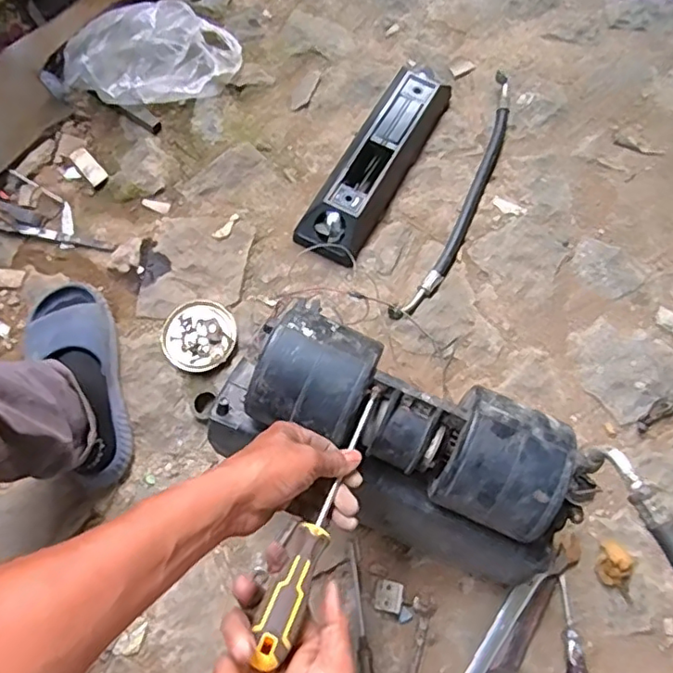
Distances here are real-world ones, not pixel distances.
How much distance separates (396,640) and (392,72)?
910 mm

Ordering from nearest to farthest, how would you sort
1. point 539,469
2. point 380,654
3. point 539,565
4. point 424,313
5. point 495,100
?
point 539,469, point 539,565, point 380,654, point 424,313, point 495,100

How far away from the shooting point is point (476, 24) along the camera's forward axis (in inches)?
44.09

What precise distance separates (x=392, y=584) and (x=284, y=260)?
49.0 centimetres

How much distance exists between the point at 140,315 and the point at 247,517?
20.06 inches

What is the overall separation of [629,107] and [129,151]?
878 mm

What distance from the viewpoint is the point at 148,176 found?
0.960 meters

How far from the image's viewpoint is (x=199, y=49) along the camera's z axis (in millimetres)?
1007

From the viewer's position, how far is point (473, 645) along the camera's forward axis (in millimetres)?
753

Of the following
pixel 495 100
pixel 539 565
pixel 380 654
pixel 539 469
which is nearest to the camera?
pixel 539 469

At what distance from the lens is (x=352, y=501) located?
1.660 ft

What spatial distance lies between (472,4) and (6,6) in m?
0.809

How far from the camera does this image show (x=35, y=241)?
91.9 centimetres

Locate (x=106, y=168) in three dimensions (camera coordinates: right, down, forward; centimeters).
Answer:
(-37.2, -27.2, 96.2)

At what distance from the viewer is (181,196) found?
3.136 feet

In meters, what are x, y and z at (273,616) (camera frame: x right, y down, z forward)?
(-0.045, 0.203, 0.431)

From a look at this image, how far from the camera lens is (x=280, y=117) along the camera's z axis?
1.032m

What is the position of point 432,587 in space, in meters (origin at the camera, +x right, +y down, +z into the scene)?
(0.126, 0.329, 0.781)

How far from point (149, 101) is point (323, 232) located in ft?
1.278

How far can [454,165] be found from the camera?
3.324 feet

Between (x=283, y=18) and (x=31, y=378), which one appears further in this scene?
(x=283, y=18)

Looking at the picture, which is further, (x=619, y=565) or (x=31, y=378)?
(x=619, y=565)
